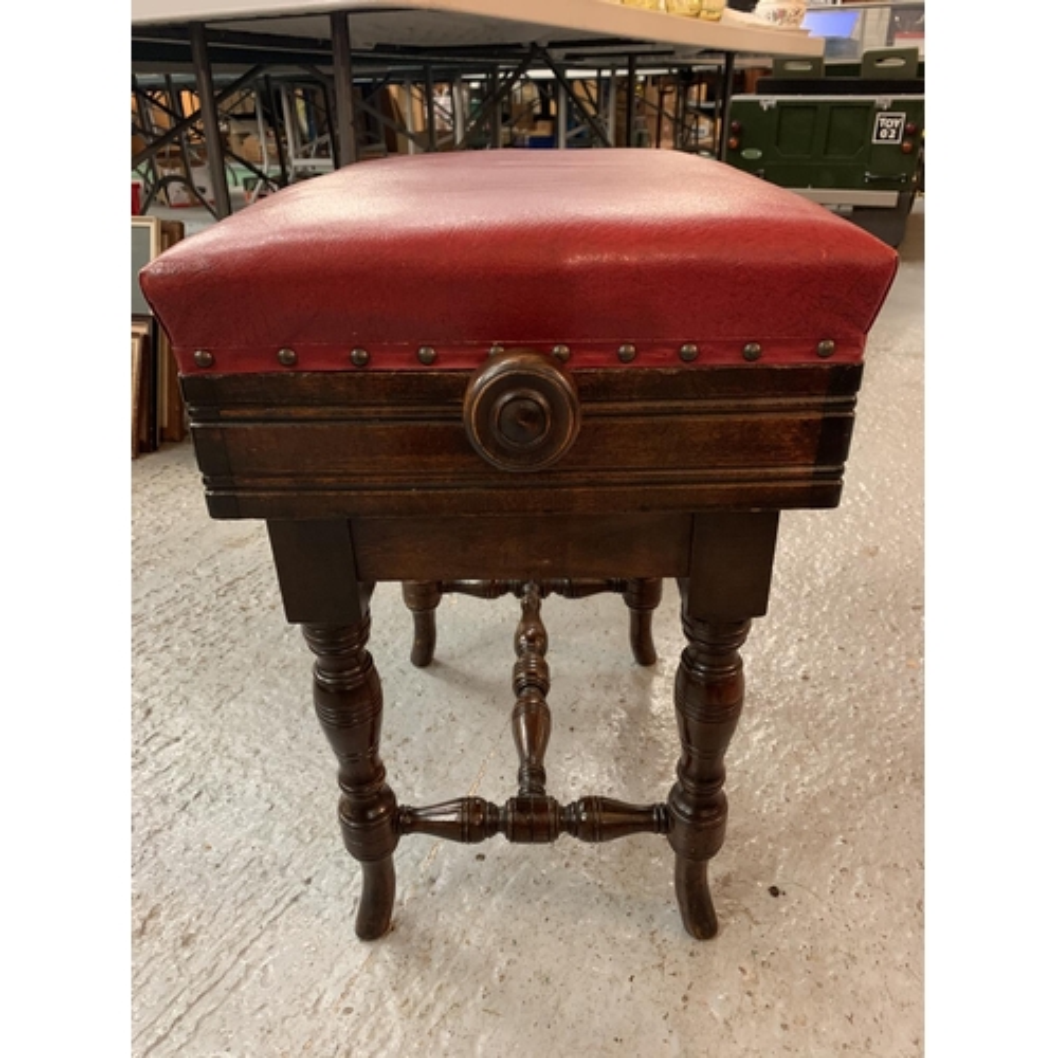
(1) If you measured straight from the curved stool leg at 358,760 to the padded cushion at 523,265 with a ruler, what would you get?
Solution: Somewhere around 37.0 cm.
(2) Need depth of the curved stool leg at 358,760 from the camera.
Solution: I'd say 81.4 cm.
